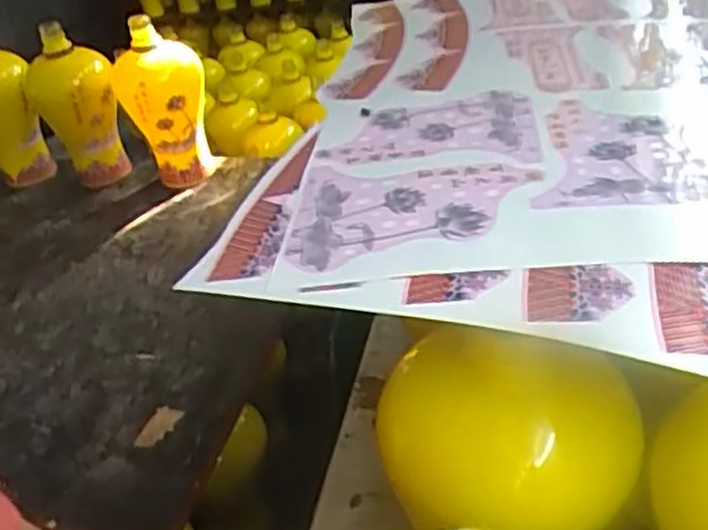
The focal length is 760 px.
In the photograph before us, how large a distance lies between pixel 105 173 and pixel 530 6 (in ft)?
2.031

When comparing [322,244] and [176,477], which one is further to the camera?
[176,477]

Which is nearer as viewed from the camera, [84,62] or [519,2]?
[519,2]

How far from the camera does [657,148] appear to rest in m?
0.360

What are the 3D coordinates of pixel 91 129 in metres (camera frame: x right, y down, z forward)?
(-0.317, -0.165, 0.926)

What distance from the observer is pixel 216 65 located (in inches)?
55.52

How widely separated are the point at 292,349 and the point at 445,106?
1.715 ft

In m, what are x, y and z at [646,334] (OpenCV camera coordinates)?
(0.098, 0.023, 0.249)

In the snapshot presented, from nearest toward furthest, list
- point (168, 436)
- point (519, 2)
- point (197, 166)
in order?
1. point (519, 2)
2. point (168, 436)
3. point (197, 166)

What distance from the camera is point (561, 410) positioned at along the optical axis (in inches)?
10.93

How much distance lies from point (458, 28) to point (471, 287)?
0.300 meters

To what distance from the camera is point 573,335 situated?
25.9 cm

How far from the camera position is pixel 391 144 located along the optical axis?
0.394 metres

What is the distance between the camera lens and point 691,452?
27.2cm

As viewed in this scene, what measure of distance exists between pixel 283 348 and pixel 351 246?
1.818ft

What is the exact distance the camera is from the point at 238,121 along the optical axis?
125.2 cm

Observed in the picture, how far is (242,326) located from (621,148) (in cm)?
47.1

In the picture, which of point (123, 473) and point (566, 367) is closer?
point (566, 367)

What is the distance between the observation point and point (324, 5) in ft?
5.821

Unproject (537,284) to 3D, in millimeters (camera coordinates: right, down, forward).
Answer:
(69, 7, 283)

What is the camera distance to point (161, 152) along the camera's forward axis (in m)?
0.920

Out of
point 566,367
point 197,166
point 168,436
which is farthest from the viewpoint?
point 197,166

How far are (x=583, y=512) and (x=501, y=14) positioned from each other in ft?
1.325
